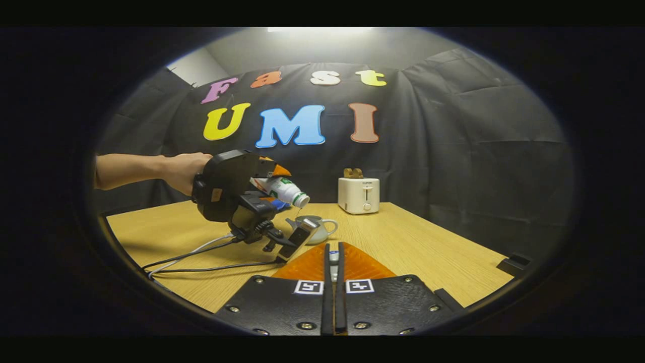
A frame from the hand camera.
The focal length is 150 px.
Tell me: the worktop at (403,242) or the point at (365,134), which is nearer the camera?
the worktop at (403,242)
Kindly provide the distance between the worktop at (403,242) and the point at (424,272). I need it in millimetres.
roughly 133 millimetres
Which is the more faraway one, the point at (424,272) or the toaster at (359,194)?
the toaster at (359,194)
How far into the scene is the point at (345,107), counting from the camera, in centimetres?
roughly 70.3 centimetres
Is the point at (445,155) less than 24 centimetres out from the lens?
no
